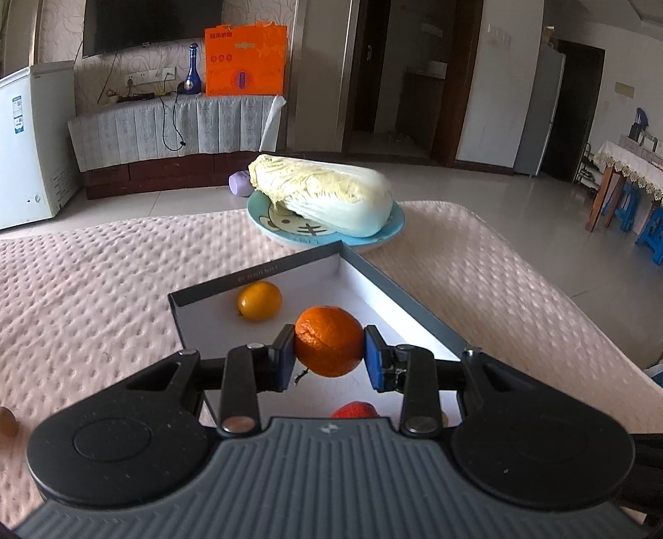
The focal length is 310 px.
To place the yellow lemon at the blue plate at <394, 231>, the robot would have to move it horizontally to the right in the image.
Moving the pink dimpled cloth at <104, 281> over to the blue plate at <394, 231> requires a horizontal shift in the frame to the right.
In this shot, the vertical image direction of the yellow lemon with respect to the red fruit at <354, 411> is up.
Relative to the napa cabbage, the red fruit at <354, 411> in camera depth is closer.
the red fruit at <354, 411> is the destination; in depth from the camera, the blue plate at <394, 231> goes closer
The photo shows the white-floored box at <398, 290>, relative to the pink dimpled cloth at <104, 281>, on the right.
